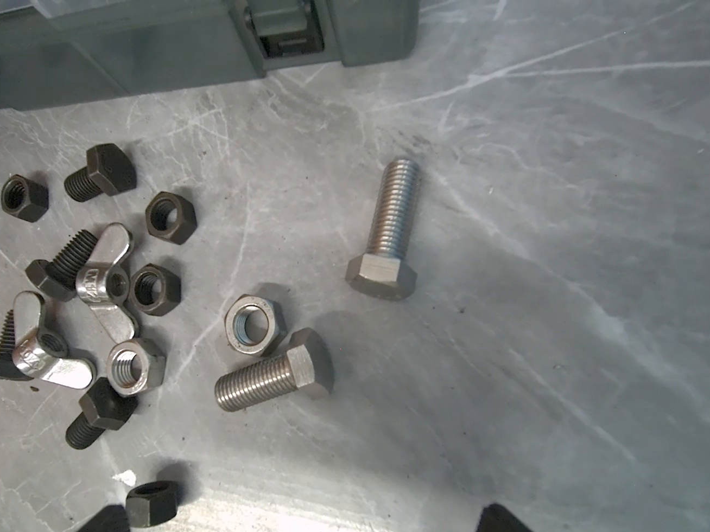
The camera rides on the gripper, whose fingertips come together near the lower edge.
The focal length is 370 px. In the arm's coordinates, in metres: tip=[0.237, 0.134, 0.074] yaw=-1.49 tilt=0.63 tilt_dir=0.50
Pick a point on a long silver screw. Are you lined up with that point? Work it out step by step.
Long silver screw: pixel (380, 274)
Where the gripper would land if lowered vertically: (339, 458)
Gap right in the picture: about 0.021 m
Gap up in the picture: about 0.069 m
Picture right, in the arm's axes = (cos(yaw), sin(yaw)) = (cos(-1.49), sin(-1.49)) = (0.081, -0.997)
Picture up, in the arm's axes = (-sin(yaw), cos(yaw)) = (0.997, 0.081)
Move = gap right * picture right + gap up * picture up = 0.021 * (0.081, -0.997) + 0.069 * (0.997, 0.081) = (0.070, -0.015) m
New position = tip + move = (0.237, 0.134) + (0.070, -0.015) = (0.307, 0.119) m
Distance to move = sqrt(0.070^2 + (-0.015)^2) = 0.072 m
Lined up (within 0.02 m)? 0.072 >= 0.02, so no
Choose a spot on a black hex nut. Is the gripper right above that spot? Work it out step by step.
Black hex nut: pixel (26, 195)
Where the gripper would land if lowered vertically: (339, 458)
Gap right in the picture: about -0.168 m
Gap up in the picture: about 0.122 m
Picture right, in the arm's axes = (cos(yaw), sin(yaw)) = (cos(-1.49), sin(-1.49)) = (0.081, -0.997)
Picture up, in the arm's axes = (-sin(yaw), cos(yaw)) = (0.997, 0.081)
Move = gap right * picture right + gap up * picture up = -0.168 * (0.081, -0.997) + 0.122 * (0.997, 0.081) = (0.108, 0.177) m
New position = tip + move = (0.237, 0.134) + (0.108, 0.177) = (0.345, 0.311) m
Distance to move = sqrt(0.108^2 + 0.177^2) = 0.207 m
Lined up (within 0.02 m)? 0.207 >= 0.02, so no
